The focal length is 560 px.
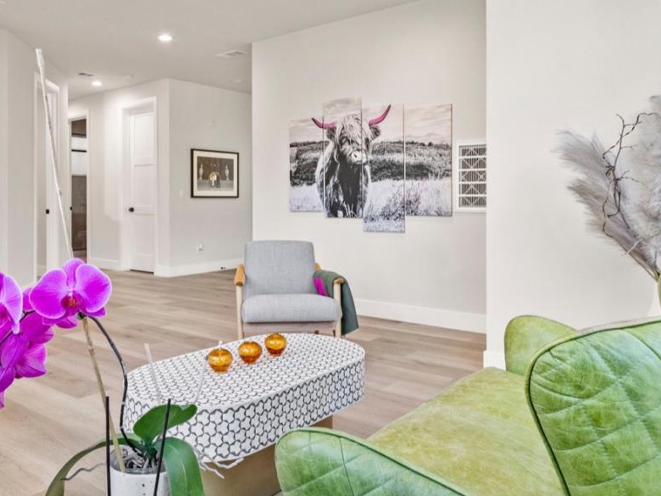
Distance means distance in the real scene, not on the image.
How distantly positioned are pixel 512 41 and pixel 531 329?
2.09m

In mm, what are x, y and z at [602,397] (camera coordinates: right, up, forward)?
(350, -192, 785)

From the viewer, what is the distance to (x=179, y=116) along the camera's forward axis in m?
7.46

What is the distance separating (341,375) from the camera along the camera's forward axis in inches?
84.5

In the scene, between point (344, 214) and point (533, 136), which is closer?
point (533, 136)

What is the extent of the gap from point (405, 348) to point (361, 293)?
1209 mm

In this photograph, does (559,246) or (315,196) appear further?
(315,196)

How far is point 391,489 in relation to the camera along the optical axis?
920 millimetres

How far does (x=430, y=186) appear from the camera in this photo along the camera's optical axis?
15.8 feet

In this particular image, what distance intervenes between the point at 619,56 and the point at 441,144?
5.98ft

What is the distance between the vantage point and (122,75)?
700cm

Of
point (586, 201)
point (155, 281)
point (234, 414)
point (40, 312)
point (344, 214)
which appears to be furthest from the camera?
point (155, 281)

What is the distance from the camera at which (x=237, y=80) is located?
7.56 meters

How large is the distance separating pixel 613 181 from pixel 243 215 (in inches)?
245

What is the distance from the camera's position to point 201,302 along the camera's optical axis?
18.7 ft

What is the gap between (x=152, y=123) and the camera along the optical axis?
7525 millimetres

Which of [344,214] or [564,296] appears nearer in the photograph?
[564,296]

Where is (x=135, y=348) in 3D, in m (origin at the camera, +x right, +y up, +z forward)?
(-1.38, -0.70, 3.90)

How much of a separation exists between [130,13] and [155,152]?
2.84 metres

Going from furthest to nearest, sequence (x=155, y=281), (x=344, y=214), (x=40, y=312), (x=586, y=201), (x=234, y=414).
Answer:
1. (x=155, y=281)
2. (x=344, y=214)
3. (x=586, y=201)
4. (x=234, y=414)
5. (x=40, y=312)

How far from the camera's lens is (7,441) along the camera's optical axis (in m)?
2.41

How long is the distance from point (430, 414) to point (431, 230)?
3373 millimetres

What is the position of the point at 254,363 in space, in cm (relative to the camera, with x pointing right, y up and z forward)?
(-30, -43, 216)
